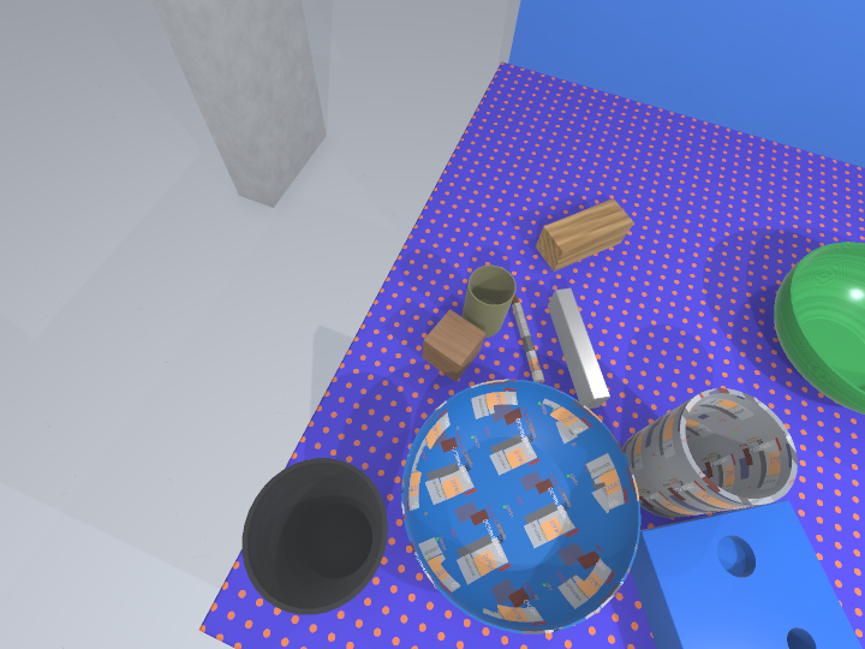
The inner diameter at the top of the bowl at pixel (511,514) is 6.8 inches.
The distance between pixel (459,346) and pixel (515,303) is 3.7 inches.
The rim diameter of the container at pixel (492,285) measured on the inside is 1.6 inches.
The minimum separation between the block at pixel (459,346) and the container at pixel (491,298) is 0.4 inches.
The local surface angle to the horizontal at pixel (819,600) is 0°.
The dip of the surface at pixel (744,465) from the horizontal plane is 89°.
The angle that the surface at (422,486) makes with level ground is 47°.
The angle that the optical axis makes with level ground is 63°.
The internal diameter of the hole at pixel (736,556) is 1.1 inches.
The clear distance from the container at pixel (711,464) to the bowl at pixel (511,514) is 0.5 inches.
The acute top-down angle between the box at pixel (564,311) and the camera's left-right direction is 80°.
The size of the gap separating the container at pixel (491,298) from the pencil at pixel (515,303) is 0.5 inches.
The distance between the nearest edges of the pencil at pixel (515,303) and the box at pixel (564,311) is 1.1 inches.
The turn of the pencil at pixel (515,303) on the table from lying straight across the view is 80°.
